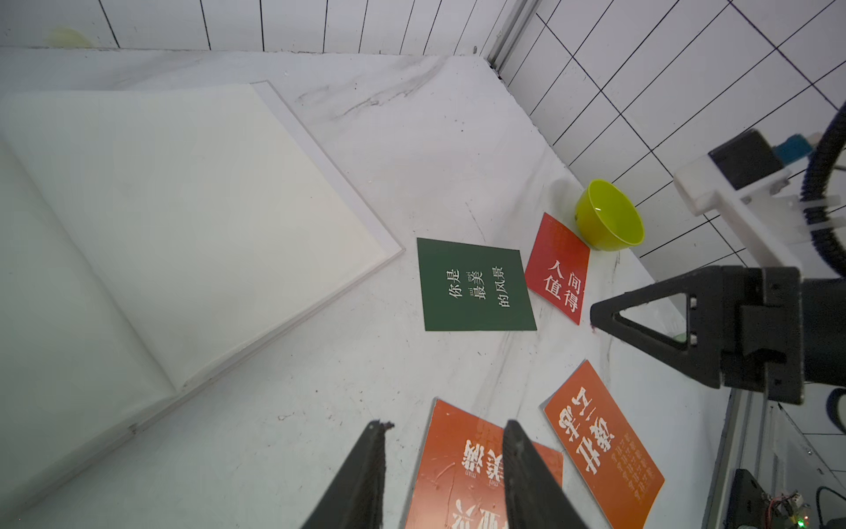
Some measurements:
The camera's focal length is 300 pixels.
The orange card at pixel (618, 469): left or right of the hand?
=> right
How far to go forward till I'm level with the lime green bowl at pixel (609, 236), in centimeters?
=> 33.0
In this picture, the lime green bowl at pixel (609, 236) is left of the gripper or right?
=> right
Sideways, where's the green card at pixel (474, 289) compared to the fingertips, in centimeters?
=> 4.2 to the right
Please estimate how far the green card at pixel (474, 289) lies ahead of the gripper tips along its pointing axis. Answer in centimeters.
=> 22.4
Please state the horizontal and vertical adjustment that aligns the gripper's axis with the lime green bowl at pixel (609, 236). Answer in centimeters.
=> 24.3 to the right, 6.7 down
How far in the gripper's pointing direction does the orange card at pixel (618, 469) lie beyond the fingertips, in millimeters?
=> 125
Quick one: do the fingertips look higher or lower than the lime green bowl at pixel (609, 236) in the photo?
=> lower
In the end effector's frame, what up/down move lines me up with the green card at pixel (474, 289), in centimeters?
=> 8.5 down
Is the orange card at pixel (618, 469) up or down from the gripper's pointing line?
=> down
